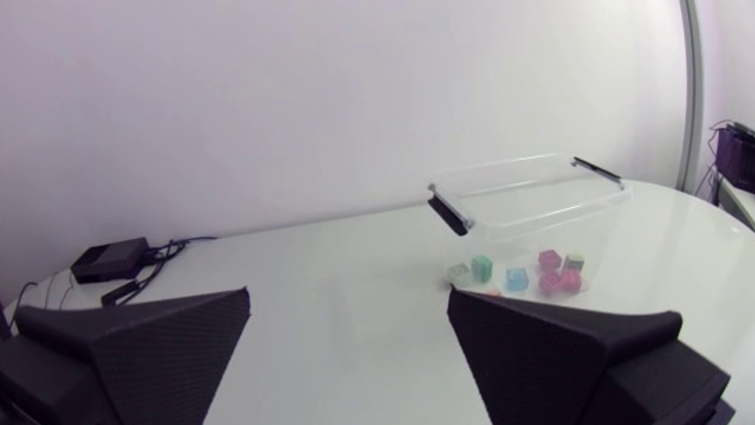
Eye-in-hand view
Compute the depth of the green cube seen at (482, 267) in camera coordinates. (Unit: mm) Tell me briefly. 327mm, roughly.
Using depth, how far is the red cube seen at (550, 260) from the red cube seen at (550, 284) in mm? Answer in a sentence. My estimate is 54mm.
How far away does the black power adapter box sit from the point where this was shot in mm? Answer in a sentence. It's 611mm away.
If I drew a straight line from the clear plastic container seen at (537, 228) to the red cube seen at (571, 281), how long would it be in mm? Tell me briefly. Straight line: 173mm.
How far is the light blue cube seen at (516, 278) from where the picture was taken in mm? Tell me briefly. 342mm.
